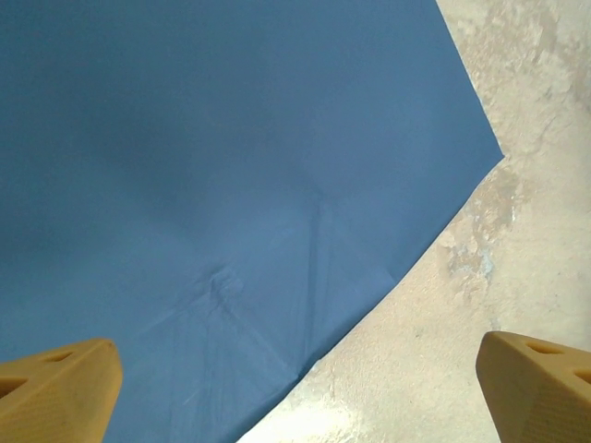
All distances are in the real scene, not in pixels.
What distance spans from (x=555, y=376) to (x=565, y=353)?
1.2 centimetres

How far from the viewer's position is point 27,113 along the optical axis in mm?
127

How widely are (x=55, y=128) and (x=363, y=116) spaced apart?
14.0cm

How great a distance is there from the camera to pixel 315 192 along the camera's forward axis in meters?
0.18

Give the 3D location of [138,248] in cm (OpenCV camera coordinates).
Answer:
(-6.1, 1.2, 14.4)

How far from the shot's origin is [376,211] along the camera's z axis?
0.641 feet

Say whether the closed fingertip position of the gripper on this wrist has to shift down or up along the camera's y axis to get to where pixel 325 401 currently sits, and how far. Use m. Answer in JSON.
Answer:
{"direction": "down", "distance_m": 0.059}

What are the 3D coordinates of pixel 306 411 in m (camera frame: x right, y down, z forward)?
(0.007, 0.095, 0.178)

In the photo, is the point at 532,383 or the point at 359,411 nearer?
the point at 532,383

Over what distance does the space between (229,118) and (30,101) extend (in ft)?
0.24

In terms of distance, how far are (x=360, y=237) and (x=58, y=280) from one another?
13.7cm

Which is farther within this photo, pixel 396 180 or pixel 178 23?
pixel 396 180

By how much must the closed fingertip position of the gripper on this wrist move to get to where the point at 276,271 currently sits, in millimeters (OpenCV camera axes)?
(-8, -10, 76)

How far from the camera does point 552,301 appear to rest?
269 mm

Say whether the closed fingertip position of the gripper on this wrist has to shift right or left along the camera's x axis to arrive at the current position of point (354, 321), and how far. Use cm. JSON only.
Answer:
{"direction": "right", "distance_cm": 3.2}

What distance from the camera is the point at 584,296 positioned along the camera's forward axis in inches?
11.36

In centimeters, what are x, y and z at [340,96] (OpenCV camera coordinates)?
(2.5, -6.3, 18.4)

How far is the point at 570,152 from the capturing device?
277 millimetres

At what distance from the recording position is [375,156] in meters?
0.20

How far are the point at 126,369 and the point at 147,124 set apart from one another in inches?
3.88

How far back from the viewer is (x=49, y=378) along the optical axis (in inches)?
2.76

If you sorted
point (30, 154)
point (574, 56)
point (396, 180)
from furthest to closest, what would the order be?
1. point (574, 56)
2. point (396, 180)
3. point (30, 154)

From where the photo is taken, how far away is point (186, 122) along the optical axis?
0.15 meters

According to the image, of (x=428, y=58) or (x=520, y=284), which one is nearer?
(x=428, y=58)

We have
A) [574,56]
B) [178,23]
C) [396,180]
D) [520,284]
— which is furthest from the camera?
[574,56]

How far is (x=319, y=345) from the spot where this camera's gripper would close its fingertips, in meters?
0.09
